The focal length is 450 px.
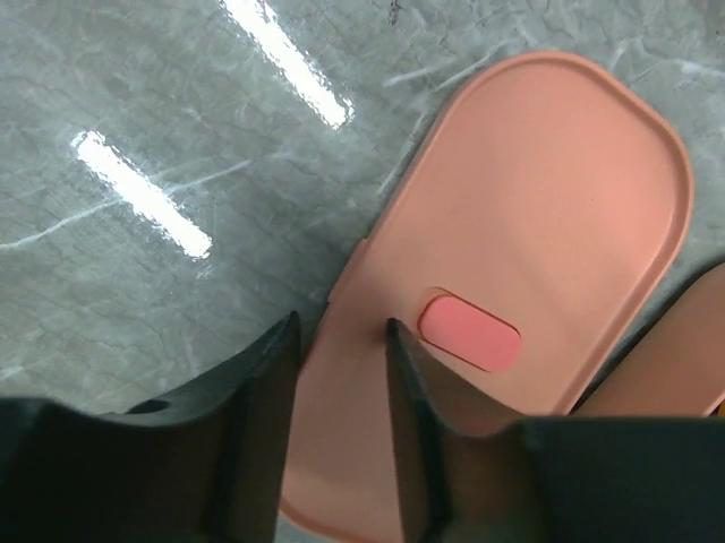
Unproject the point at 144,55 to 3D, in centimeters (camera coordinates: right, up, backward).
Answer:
(-6.1, 6.2, -12.4)

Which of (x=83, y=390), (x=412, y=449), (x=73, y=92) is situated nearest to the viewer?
(x=412, y=449)

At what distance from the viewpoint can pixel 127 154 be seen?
130mm

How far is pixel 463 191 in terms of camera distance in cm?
14.5

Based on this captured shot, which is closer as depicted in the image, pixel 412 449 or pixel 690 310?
pixel 412 449

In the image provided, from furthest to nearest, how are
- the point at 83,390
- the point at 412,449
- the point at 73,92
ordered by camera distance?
the point at 83,390 > the point at 73,92 > the point at 412,449

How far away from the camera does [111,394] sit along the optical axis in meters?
0.150

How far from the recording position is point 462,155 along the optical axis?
142 mm

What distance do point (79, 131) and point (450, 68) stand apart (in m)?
0.113

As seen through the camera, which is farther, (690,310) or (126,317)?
(690,310)

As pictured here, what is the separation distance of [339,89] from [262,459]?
0.347ft

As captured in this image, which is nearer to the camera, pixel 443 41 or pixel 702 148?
pixel 443 41

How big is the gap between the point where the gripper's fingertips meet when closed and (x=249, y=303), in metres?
0.032

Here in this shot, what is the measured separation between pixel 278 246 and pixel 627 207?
0.408 feet

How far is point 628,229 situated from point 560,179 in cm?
3.5

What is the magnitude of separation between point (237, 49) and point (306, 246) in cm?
6.2

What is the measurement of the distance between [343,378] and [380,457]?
3.8 cm

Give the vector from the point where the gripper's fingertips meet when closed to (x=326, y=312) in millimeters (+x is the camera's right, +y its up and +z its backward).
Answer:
(-6, 5, -2)

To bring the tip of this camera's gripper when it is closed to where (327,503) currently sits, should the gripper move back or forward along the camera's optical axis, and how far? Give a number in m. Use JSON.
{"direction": "forward", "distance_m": 0.020}

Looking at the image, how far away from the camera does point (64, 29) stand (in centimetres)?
11.9

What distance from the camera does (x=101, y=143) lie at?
0.421ft

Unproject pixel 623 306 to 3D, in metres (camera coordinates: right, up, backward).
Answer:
(0.101, -0.012, -0.169)

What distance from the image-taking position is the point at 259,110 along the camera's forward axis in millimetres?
133

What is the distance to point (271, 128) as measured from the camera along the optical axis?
0.135 meters

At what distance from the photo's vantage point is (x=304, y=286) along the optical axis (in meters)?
0.151

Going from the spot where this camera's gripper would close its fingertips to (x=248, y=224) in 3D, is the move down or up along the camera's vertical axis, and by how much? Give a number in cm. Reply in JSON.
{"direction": "up", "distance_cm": 3.4}

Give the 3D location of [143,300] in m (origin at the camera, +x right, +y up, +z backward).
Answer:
(-0.070, -0.008, -0.143)
